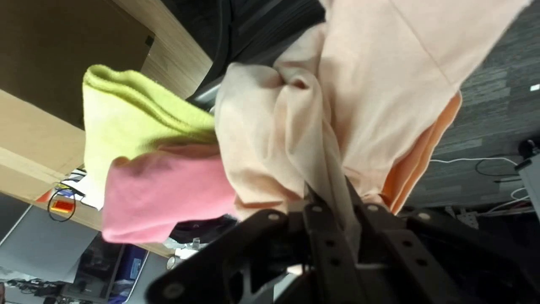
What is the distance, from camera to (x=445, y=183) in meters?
2.205

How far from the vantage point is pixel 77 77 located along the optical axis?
45.0 cm

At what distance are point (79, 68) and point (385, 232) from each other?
501mm

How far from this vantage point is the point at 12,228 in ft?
4.425

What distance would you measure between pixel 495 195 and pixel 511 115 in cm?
85.8

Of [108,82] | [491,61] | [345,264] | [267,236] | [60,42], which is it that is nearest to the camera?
[345,264]

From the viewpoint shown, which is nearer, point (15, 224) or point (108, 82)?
point (108, 82)

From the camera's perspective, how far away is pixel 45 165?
514 millimetres

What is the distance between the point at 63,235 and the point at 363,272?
184.7 centimetres

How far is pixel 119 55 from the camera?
1.707 feet

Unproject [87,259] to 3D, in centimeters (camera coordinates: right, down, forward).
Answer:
(-189.4, 109.2, 318.6)

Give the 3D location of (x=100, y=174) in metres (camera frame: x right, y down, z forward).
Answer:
(-0.177, 0.021, 0.321)

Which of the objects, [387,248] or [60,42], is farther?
[60,42]

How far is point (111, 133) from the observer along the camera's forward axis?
28.0 centimetres

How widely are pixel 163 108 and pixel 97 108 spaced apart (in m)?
0.058

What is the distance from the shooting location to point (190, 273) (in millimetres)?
89

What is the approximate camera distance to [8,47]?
392 millimetres
